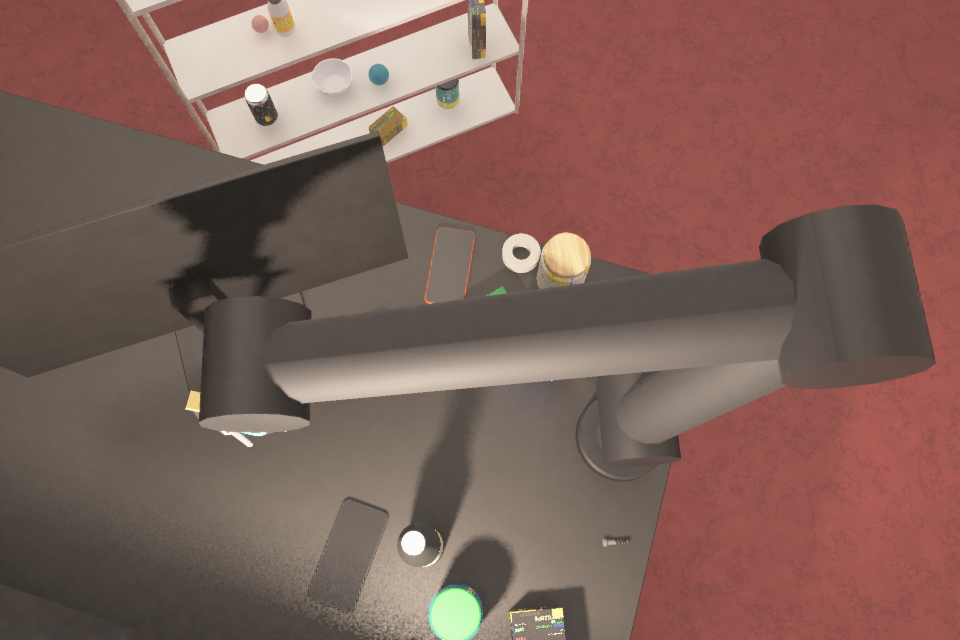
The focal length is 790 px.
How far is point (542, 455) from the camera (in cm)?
127.7
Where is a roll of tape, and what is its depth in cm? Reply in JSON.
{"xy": [524, 243], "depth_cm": 136.7}
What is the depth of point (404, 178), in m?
2.456
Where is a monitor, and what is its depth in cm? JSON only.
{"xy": [195, 256], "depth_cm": 100.5}
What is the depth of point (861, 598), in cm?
209.1
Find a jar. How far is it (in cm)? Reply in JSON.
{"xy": [563, 261], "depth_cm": 124.5}
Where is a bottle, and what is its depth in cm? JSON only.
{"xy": [420, 545], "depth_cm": 101.3}
